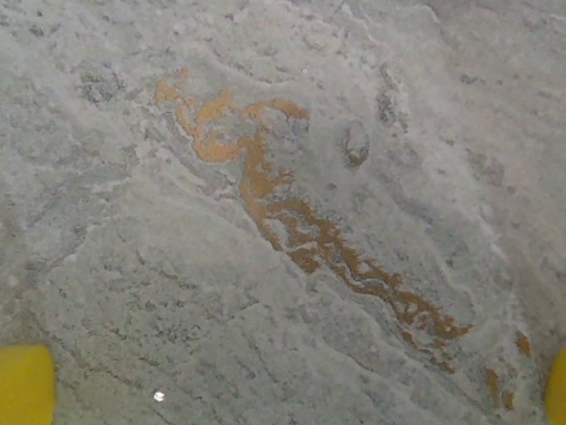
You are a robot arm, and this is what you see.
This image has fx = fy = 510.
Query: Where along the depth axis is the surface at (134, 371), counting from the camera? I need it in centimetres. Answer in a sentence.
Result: Its depth is about 9.7 centimeters.
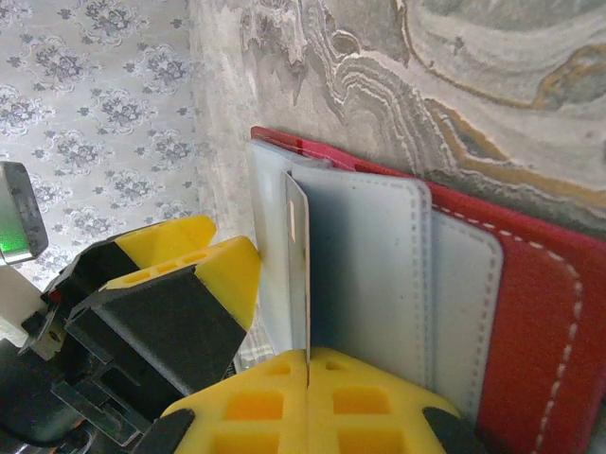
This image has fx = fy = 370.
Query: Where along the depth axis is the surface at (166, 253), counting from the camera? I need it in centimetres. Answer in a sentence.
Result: Its depth is about 24.8 centimeters.
